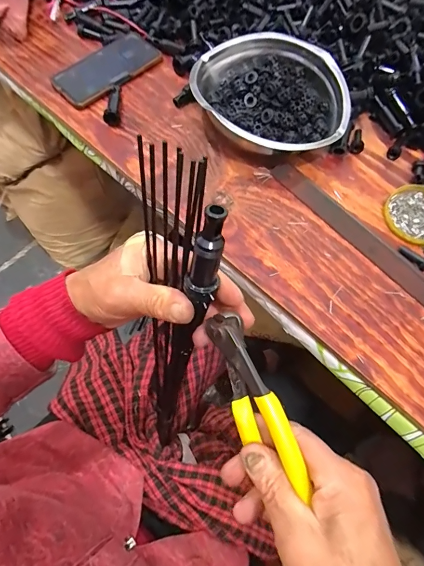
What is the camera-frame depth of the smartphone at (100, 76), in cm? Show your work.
Edges: (62, 95), (149, 43)
Actual size parallel to the image plane ≈ 15.4 cm
Apparent size = √((149 − 62)² + (95 − 43)²) = 101 px
Focal length ≈ 370 px
Distance = focal length × actual size ÷ apparent size = 370 × 15.4 ÷ 101 = 56.4 cm
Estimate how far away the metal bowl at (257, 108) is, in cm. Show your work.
Edges: (191, 91), (349, 91)
Actual size parallel to the image plane ≈ 21.9 cm
Apparent size = 349 − 191 = 158 px
Distance = focal length × actual size ÷ apparent size = 370 × 21.9 ÷ 158 = 51.3 cm
